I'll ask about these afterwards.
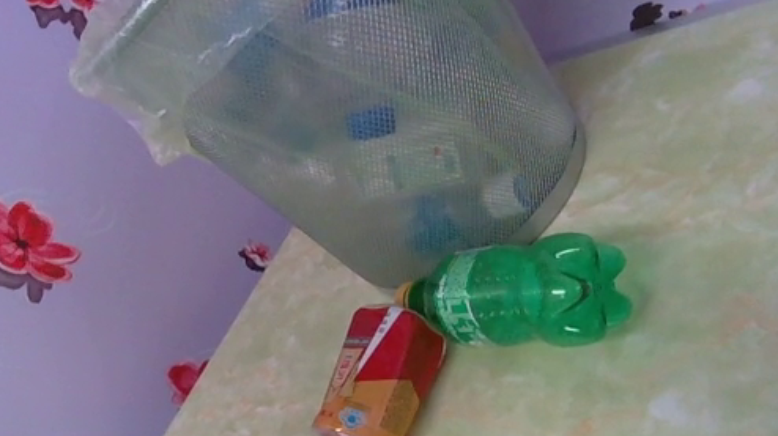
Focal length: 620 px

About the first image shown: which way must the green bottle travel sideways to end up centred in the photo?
left
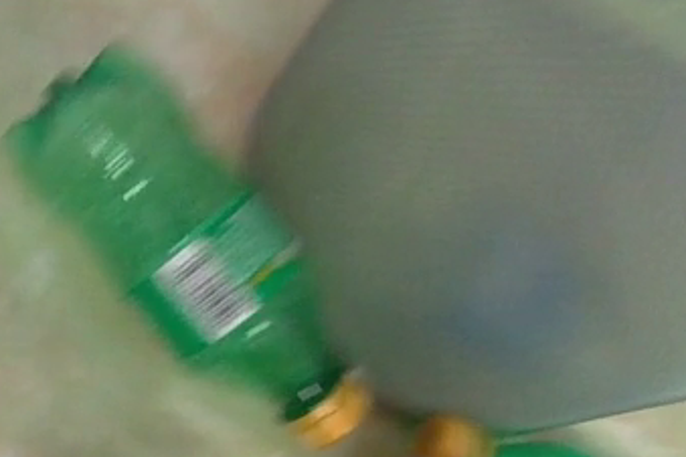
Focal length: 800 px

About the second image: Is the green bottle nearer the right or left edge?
left
